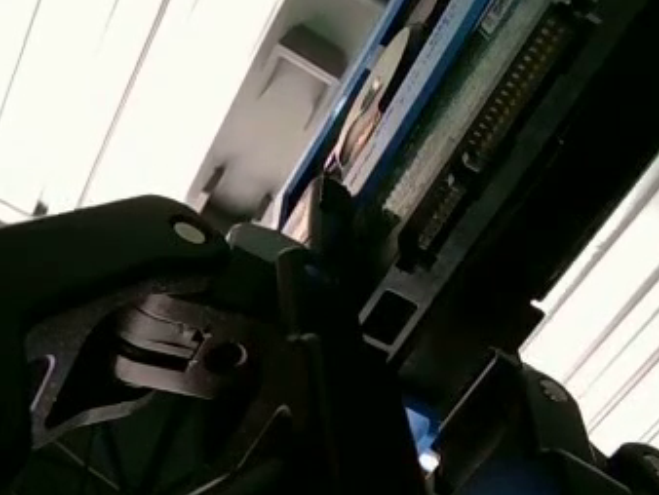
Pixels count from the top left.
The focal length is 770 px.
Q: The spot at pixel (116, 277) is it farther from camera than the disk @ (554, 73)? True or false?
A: False
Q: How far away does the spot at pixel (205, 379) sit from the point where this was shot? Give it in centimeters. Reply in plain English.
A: The spot at pixel (205, 379) is at a depth of 11.1 centimeters.
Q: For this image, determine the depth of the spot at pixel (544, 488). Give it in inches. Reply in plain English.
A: The camera is separated from the spot at pixel (544, 488) by 3.9 inches.
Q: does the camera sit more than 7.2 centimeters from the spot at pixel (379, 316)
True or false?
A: True
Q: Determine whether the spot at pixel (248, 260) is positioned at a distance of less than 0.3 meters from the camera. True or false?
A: True
